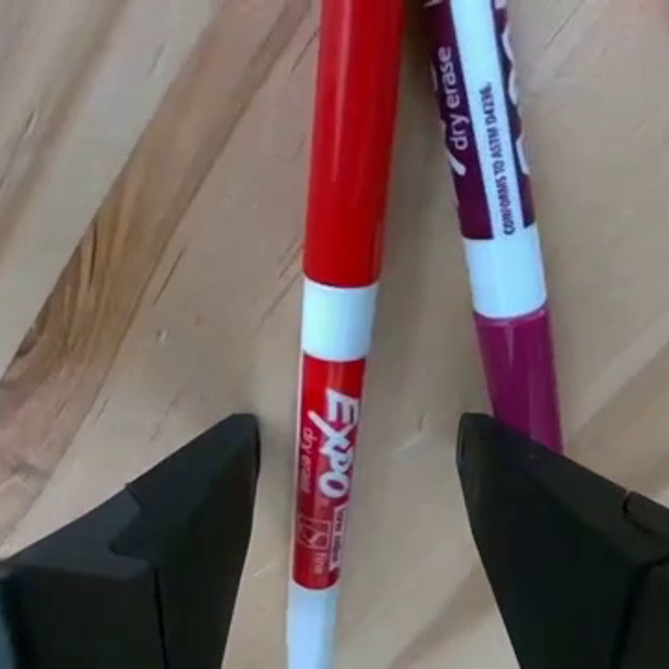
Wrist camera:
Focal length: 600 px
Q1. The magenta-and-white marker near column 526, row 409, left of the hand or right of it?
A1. right

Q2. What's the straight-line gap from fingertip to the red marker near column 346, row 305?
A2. 1.3 inches

